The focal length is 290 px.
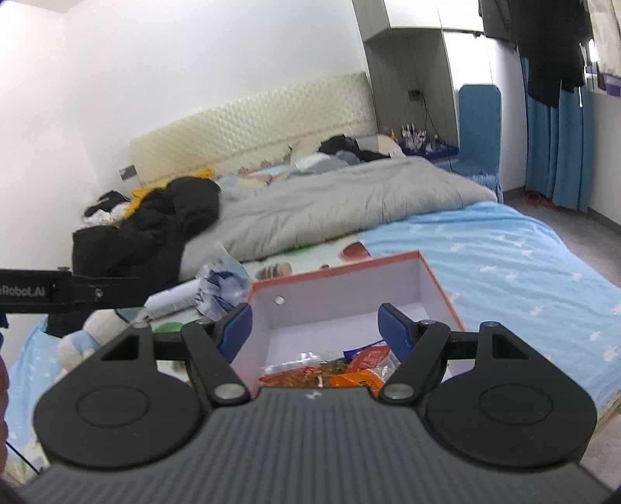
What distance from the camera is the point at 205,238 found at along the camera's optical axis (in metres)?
0.817

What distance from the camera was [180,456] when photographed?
3.5 cm

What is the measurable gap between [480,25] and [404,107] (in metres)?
0.874

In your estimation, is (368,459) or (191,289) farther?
(191,289)

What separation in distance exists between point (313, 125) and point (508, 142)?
1.444 meters

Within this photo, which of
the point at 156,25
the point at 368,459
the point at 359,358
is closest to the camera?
the point at 368,459

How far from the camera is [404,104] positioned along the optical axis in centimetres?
187.9

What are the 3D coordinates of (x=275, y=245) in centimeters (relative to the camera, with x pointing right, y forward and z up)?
(-11.1, 80.5, -1.1)

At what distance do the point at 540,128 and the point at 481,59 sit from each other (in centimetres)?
68.7

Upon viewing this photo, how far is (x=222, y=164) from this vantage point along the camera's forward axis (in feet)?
6.160

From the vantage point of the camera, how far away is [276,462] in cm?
3.7

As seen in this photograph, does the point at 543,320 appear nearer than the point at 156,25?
Yes

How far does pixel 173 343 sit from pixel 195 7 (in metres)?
2.364

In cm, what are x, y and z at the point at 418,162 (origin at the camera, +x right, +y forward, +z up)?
(42.5, 110.3, 32.5)

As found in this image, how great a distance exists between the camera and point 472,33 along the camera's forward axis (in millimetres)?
1288

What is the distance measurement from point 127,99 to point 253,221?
1793mm

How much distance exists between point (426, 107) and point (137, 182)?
226.6cm

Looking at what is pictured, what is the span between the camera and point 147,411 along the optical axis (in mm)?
44

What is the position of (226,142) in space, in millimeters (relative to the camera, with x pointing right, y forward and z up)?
(-610, 1831, 677)

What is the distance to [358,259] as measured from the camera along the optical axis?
27.41 inches

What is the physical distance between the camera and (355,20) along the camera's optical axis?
1.633 m

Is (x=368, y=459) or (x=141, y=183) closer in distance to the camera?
(x=368, y=459)

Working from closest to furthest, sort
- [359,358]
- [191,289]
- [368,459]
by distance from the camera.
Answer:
[368,459], [359,358], [191,289]
